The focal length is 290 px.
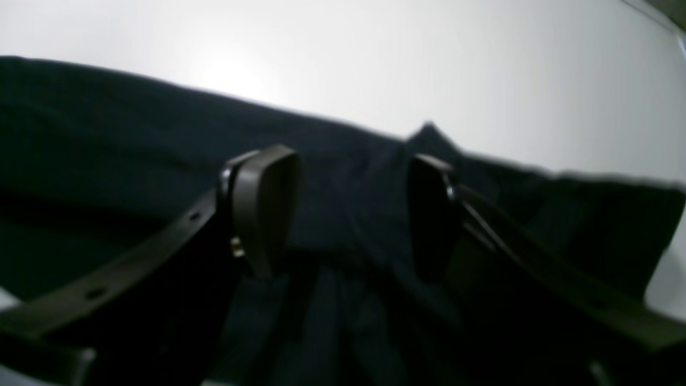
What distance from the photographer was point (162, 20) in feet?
0.972

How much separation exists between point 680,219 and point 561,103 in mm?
143

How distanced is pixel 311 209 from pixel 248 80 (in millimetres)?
154

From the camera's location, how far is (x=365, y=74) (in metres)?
0.289

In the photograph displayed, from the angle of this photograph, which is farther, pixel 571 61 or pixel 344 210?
pixel 571 61

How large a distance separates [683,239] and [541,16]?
27.4 cm

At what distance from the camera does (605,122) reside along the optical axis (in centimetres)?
29.0

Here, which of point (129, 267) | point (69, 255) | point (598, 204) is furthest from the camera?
point (598, 204)

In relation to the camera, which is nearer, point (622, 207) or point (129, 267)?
point (129, 267)

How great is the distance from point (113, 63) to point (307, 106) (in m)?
0.186

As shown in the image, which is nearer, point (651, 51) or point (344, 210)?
point (344, 210)

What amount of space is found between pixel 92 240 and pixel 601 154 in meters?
0.415

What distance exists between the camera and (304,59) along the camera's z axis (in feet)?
0.952

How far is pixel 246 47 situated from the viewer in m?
0.291

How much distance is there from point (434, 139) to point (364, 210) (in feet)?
0.353

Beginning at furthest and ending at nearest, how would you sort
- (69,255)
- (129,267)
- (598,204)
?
1. (598,204)
2. (69,255)
3. (129,267)

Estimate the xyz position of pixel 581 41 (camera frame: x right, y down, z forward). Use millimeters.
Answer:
(274, -176, 335)

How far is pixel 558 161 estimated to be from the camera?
0.266 m

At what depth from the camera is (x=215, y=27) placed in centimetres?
29.8

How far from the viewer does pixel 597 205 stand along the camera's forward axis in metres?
0.248

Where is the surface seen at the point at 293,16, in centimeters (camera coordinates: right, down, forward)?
(-5.3, -18.9, 31.3)

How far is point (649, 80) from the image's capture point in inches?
12.55

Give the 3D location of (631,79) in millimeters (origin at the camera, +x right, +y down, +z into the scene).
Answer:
(316, -125, 317)
